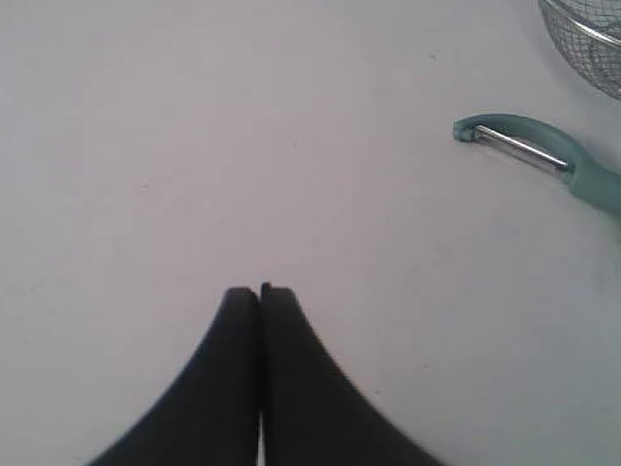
Q1. Can you tell me whether the basket near (573, 13) is within 600 mm of the gripper's fingertips in a straight line?
A1. Yep.

Q2. Take the basket near (573, 13) as the reference point: in the frame, is the peeler near (563, 163) up or down from it?
A2. Down.

Q3. Gripper stays still; the peeler near (563, 163) moves. Left or right in the image to align?
A3. Left.

